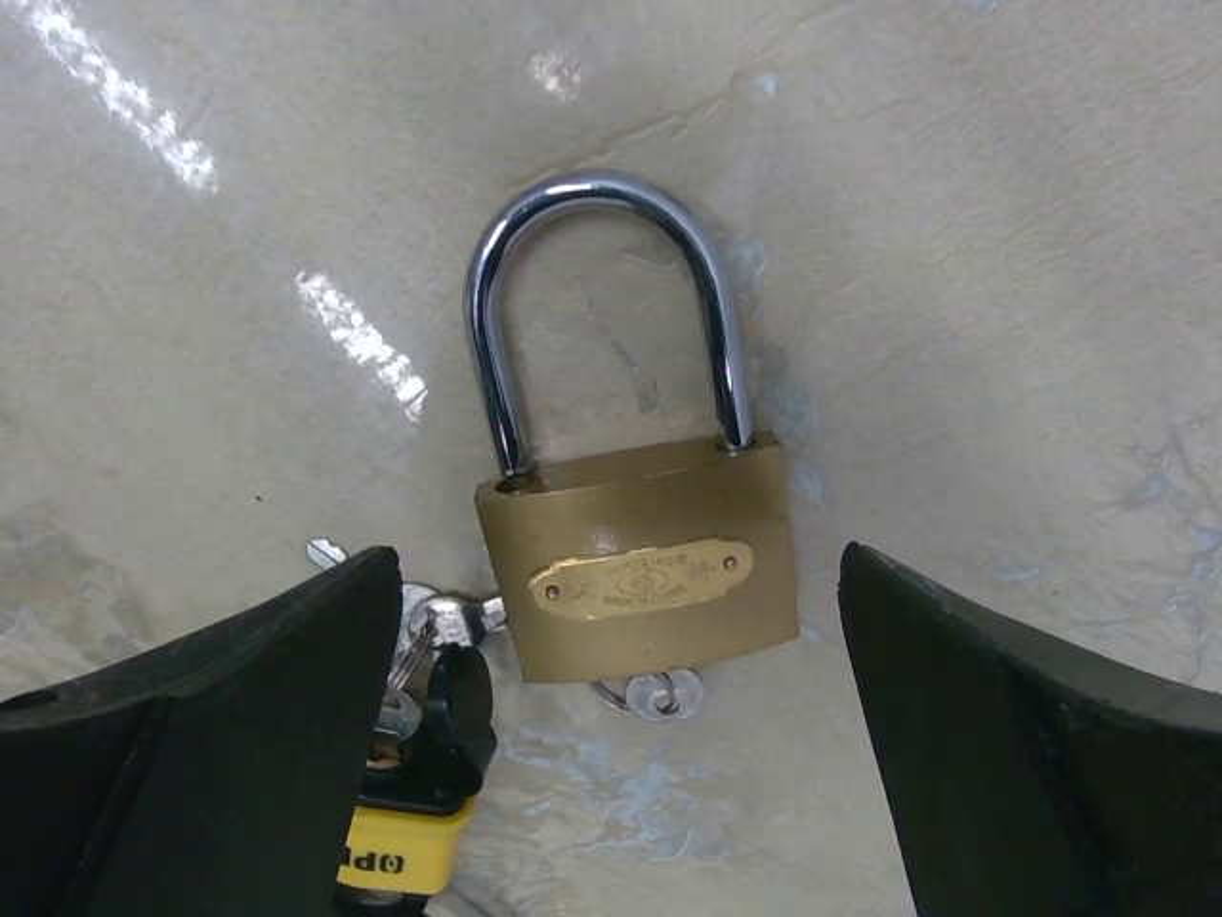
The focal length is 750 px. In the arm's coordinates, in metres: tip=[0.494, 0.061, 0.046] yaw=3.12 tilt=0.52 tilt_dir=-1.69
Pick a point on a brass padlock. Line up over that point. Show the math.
Brass padlock: at (642, 558)
Where the gripper would land: (616, 532)
Gap right in the picture ≈ 0.006 m
Gap up in the picture ≈ -0.006 m
Picture right, in the arm's axes = (cos(yaw), sin(yaw)) = (cos(3.12), sin(3.12)) = (-1.000, 0.022)
Picture up, in the arm's axes = (-sin(yaw), cos(yaw)) = (-0.022, -1.000)
Move = gap right × picture right + gap up × picture up = 0.006 × (-1.000, 0.022) + (-0.006) × (-0.022, -1.000) = (-0.006, 0.006) m
Target = tip + move = (0.494, 0.061) + (-0.006, 0.006) = (0.488, 0.067) m
Distance to move = √((-0.006)² + 0.006²) = 0.008 m
Already lined up (within 0.02 m)? 0.008 < 0.02, so yes
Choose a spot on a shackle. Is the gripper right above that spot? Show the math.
Shackle: at (600, 190)
Where the gripper would land: (616, 532)
Gap right in the picture ≈ -0.001 m
Gap up in the picture ≈ 0.069 m
Picture right, in the arm's axes = (cos(yaw), sin(yaw)) = (cos(3.12), sin(3.12)) = (-1.000, 0.022)
Picture up, in the arm's axes = (-sin(yaw), cos(yaw)) = (-0.022, -1.000)
Move = gap right × picture right + gap up × picture up = -0.001 × (-1.000, 0.022) + 0.069 × (-0.022, -1.000) = (-0.001, -0.069) m
Target = tip + move = (0.494, 0.061) + (-0.001, -0.069) = (0.493, -0.008) m
Distance to move = √((-0.001)² + (-0.069)²) = 0.069 m
Lined up (within 0.02 m)? 0.069 ≥ 0.02, so no
